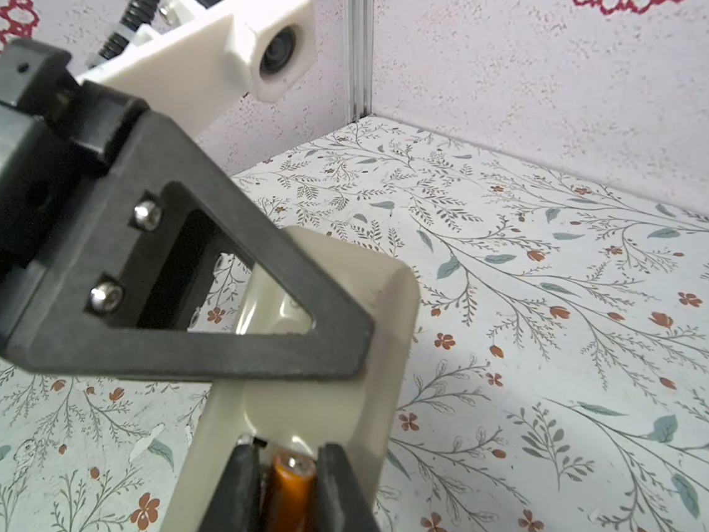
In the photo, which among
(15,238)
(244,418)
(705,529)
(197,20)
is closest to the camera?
(15,238)

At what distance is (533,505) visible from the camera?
0.919ft

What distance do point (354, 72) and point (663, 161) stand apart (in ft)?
1.60

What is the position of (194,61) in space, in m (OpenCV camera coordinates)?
(-0.055, -0.065, 0.131)

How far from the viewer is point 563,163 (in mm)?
623

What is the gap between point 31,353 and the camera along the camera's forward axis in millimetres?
83

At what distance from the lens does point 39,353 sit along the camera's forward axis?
0.275 feet

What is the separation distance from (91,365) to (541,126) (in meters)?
0.66

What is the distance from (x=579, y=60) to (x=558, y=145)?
10.6cm

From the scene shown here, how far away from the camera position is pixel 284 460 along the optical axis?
95mm

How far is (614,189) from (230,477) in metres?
0.64

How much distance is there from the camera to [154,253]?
104mm

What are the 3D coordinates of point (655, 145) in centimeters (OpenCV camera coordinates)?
(34.7, -13.7, 54.5)

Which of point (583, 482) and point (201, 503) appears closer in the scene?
point (201, 503)

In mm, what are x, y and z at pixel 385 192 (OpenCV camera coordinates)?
(36, -92, 558)

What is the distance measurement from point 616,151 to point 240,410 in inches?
24.12

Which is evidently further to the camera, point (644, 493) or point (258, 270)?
point (644, 493)

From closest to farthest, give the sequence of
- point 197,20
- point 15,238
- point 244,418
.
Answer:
point 15,238, point 244,418, point 197,20

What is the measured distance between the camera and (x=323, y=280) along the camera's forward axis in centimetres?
10.8

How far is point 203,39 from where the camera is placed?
128 mm

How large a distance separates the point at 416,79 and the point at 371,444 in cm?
71.9

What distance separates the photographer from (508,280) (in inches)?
16.80

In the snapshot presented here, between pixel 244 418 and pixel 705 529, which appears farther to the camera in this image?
pixel 705 529
